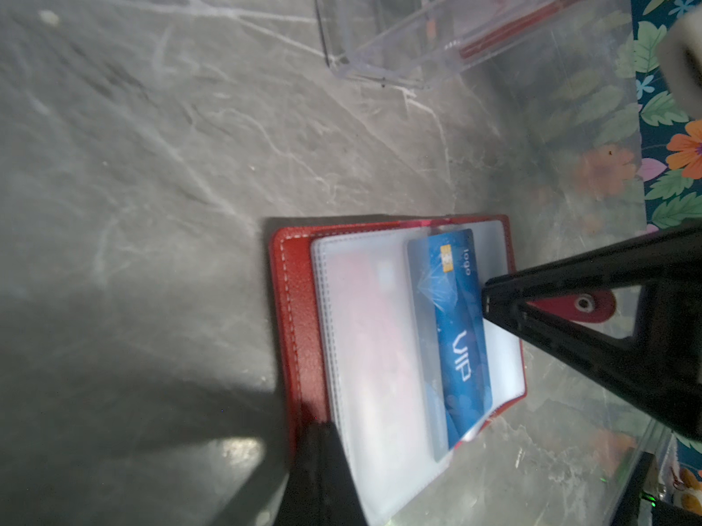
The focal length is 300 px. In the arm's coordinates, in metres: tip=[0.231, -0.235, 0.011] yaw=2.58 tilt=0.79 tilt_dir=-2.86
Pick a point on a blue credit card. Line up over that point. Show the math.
Blue credit card: pixel (459, 341)
Where the gripper would land: (302, 427)
Error right in the picture ~ 0.074 m
Error up in the picture ~ 0.024 m
Picture right, in the arm's axes = (cos(yaw), sin(yaw)) = (cos(2.58), sin(2.58)) = (-0.846, 0.533)
Picture up, in the arm's axes = (-sin(yaw), cos(yaw)) = (-0.533, -0.846)
Move = error right * picture right + error up * picture up = 0.074 * (-0.846, 0.533) + 0.024 * (-0.533, -0.846) = (-0.075, 0.019) m
Goal = tip + move = (0.231, -0.235) + (-0.075, 0.019) = (0.156, -0.216) m
Length of the move = sqrt((-0.075)**2 + 0.019**2) = 0.077 m
Lined up before the move (within 0.02 m)? 0.077 >= 0.02, so no
